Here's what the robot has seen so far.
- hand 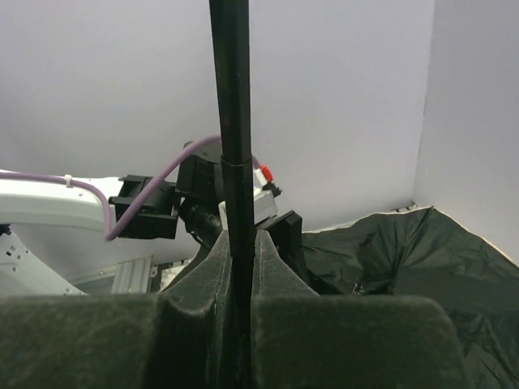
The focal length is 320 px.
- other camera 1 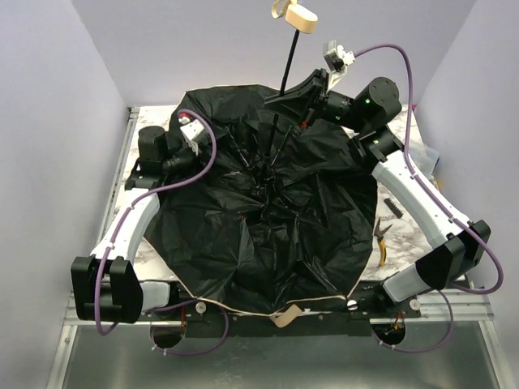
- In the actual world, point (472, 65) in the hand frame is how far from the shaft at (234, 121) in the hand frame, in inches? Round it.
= 27
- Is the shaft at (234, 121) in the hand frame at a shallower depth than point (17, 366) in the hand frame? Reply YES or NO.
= NO
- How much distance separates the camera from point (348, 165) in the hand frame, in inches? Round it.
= 32
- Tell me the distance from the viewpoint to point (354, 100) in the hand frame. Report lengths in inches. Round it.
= 28
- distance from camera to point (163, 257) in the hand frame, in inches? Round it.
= 34
